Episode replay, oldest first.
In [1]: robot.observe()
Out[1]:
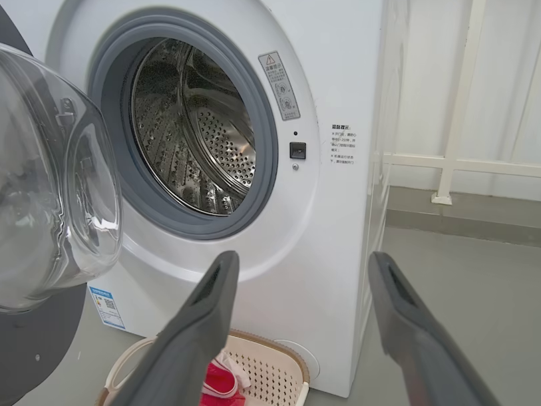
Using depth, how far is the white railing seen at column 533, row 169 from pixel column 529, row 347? Roughly 62.4 cm.
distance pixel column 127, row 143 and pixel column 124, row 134 Roughly 1.6 cm.
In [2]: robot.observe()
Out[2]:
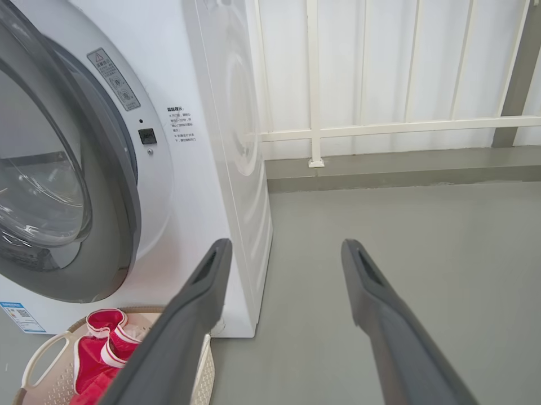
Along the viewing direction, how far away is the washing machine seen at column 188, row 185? Roughly 41.4 cm.
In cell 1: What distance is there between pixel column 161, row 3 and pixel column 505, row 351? Roughly 86.9 cm.
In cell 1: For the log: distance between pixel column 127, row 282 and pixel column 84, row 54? Roughly 41.5 cm.
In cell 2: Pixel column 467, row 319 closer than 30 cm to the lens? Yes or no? No.
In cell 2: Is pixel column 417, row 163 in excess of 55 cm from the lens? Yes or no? Yes.
